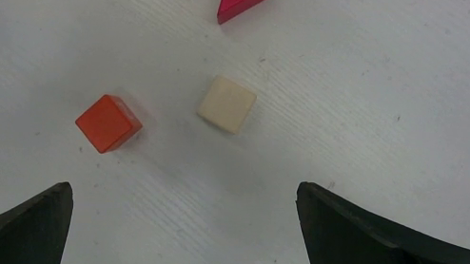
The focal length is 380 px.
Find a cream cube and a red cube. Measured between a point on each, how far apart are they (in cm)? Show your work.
Cream cube: pixel (227, 103), depth ≈ 23.7 cm
Red cube: pixel (109, 122), depth ≈ 24.6 cm
Offset in the image plane ≈ 7.8 cm
Depth offset = 24.6 − 23.7 = 0.9 cm
Distance = √(offset in the image plane² + depth offset²) = √(7.8² + 0.9²) = 7.9 cm
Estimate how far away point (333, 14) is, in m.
0.254
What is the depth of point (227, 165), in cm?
26.9
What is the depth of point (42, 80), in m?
0.278
